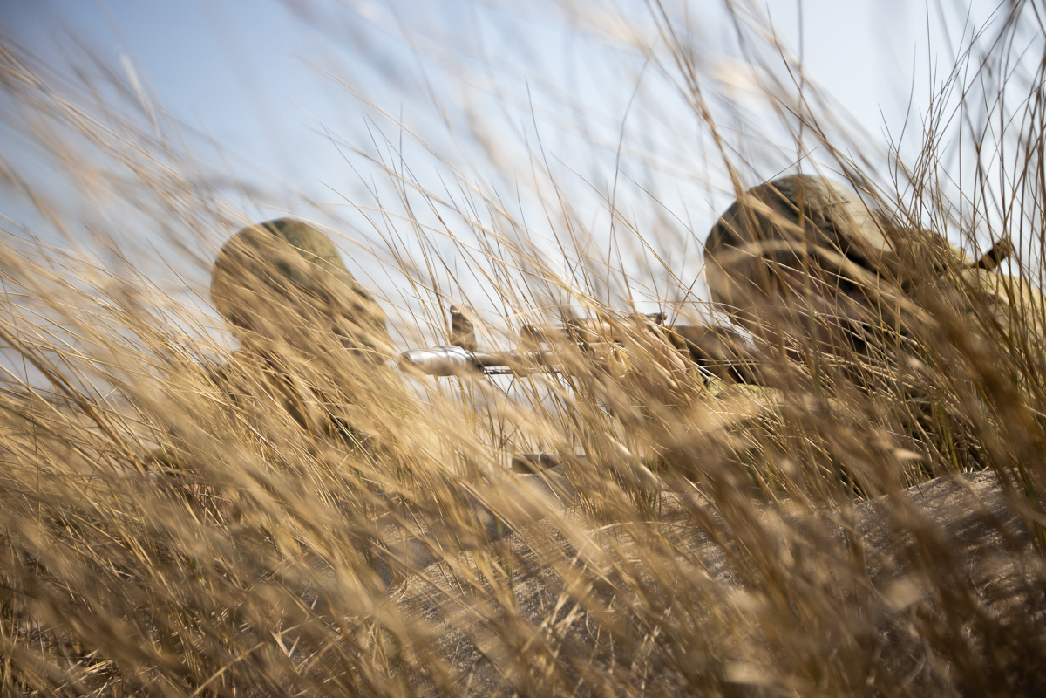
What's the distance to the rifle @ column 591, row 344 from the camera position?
35.7 inches
